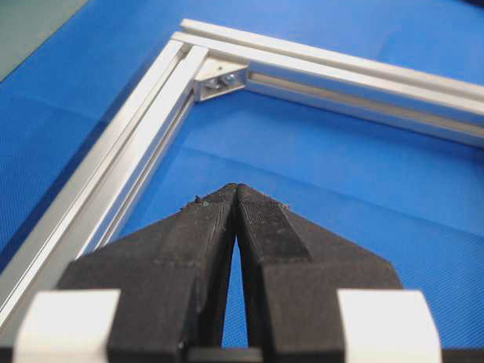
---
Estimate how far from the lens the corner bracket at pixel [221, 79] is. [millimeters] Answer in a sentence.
The corner bracket at pixel [221, 79] appears at a camera distance of 338 mm.

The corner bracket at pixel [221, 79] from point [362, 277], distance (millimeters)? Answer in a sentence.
The straight-line distance between the corner bracket at pixel [221, 79] and point [362, 277] is 280 mm.

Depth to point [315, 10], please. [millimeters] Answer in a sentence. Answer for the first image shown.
The camera sees point [315, 10] at a depth of 436 mm.

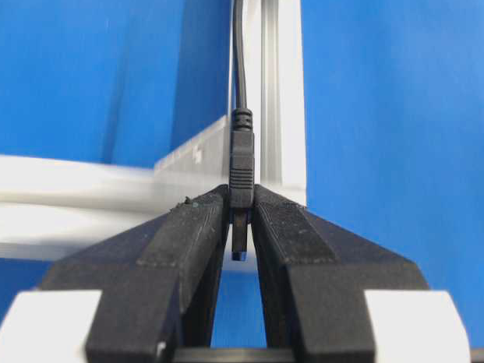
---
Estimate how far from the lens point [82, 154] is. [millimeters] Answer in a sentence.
Seen from the camera, point [82, 154] lies at a depth of 209 mm.

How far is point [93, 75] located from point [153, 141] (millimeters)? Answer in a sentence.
The 3D distance between point [93, 75] and point [153, 141] comes to 42 mm.

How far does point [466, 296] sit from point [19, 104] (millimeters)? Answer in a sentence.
The vector from point [19, 104] to point [466, 296] has a length of 214 mm.

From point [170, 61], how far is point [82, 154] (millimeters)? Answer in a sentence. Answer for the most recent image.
Measured in 3D, the distance from point [170, 61] to point [82, 154] is 64 mm.

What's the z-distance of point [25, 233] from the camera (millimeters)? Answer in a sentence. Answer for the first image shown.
The scene depth at point [25, 233] is 266 mm.

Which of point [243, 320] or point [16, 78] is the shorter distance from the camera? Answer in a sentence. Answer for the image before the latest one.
Weighing point [243, 320] against point [16, 78] for camera distance, the nearer is point [243, 320].

